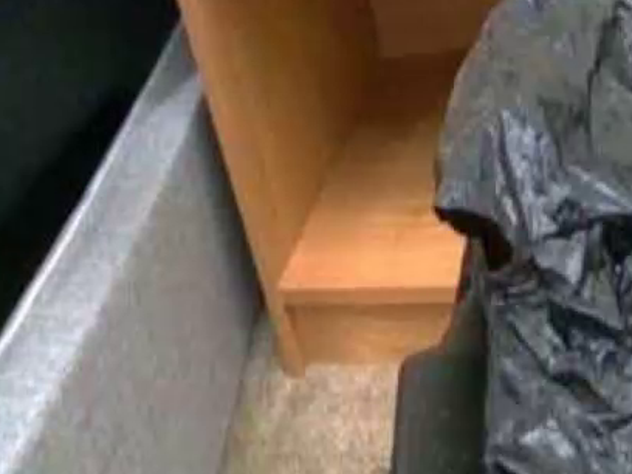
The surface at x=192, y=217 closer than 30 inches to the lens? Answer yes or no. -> yes
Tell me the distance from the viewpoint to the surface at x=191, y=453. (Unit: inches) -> 20.5 inches
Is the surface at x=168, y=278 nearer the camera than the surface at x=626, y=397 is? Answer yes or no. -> no
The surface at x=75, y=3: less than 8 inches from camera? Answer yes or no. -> no
